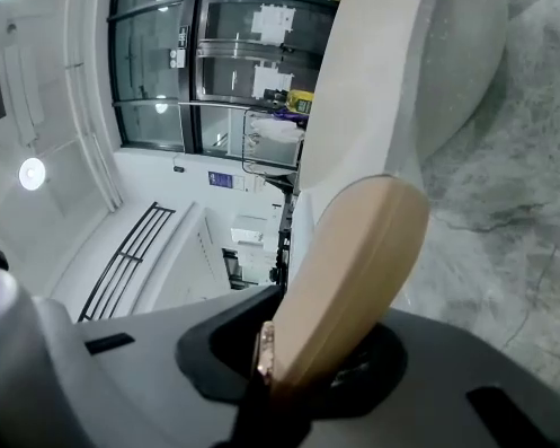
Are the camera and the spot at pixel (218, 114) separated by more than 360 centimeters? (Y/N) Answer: N.
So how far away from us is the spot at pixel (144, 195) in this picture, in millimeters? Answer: Somewhere near 3360 millimeters.
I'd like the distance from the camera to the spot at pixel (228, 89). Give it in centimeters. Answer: 206 centimeters or so.
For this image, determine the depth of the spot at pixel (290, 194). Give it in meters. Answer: Its depth is about 2.74 meters.
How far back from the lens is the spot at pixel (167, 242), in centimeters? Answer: It's about 275 centimeters away.
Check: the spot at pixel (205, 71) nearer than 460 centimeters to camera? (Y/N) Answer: Y.
